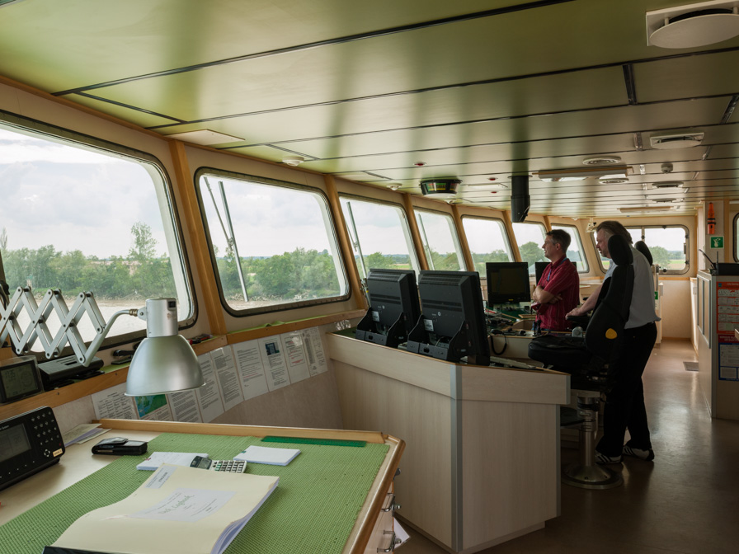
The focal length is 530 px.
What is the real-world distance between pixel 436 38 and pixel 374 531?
63.4 inches

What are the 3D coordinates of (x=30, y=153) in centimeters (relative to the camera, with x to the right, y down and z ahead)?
(-158, -57, 248)

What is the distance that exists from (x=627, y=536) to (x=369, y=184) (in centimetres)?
399

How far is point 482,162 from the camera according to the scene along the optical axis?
4516 mm

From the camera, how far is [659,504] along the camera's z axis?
335 centimetres

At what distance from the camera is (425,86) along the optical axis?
93.9 inches

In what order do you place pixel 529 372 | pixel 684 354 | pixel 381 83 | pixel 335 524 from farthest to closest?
pixel 684 354
pixel 529 372
pixel 381 83
pixel 335 524

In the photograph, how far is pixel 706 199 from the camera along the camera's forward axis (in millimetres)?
7984

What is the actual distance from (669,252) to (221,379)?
10494mm

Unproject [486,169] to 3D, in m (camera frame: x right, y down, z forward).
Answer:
(1.07, -0.98, 4.87)

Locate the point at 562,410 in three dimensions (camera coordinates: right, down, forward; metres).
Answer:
(1.52, 1.05, 4.18)

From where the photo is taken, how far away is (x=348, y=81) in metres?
2.30

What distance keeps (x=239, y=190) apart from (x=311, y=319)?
45.0 inches

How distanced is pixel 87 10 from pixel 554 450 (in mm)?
2948

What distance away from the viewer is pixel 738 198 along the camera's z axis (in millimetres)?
8055

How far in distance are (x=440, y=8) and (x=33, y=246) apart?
2.10 m

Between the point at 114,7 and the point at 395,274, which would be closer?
the point at 114,7

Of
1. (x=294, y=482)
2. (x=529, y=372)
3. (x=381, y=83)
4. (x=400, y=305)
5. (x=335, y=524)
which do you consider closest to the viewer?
(x=335, y=524)

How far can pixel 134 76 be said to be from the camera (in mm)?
2154

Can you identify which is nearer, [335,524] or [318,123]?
[335,524]

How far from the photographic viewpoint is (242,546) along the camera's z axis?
4.31ft

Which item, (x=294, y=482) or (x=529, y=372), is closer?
(x=294, y=482)

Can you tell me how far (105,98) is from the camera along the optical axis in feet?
8.20
